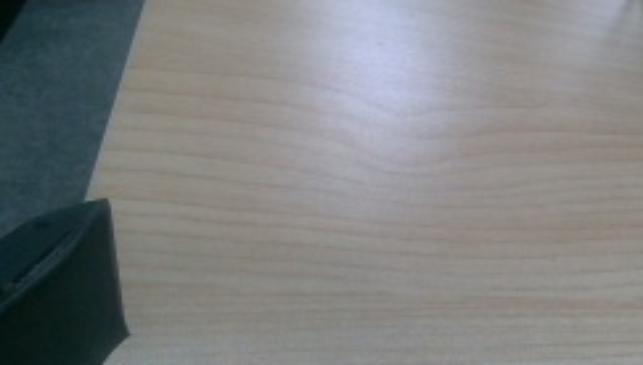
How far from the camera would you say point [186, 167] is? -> 16.5 cm.
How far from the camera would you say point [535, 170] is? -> 19.2 cm.
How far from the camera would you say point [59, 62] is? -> 114.9 cm.
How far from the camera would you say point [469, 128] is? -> 20.2 cm.
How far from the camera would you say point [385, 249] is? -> 15.6 cm.
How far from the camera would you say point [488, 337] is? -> 14.3 cm.
